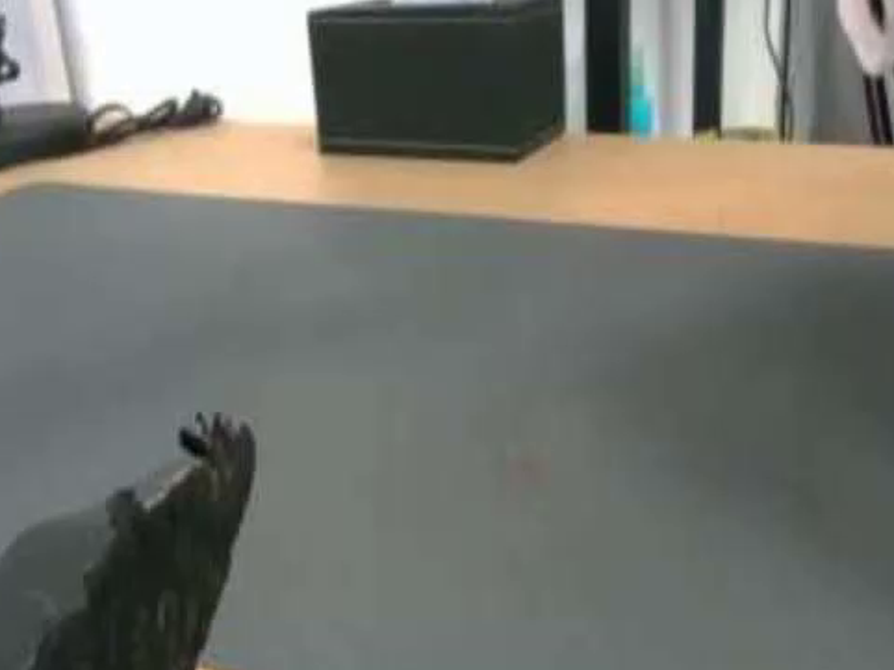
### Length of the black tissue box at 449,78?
About 224 mm

